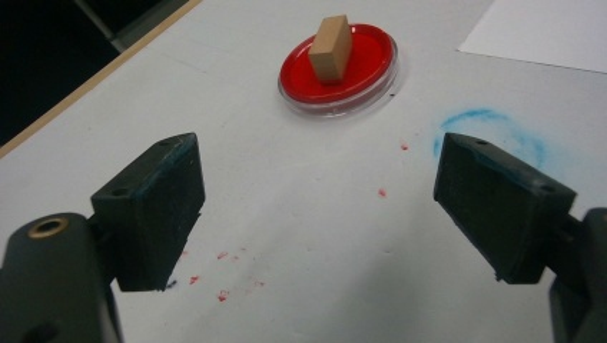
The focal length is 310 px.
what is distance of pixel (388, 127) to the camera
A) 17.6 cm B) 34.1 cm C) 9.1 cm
A
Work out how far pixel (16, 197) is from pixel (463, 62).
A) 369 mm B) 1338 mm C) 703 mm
A
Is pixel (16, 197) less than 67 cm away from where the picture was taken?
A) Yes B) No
A
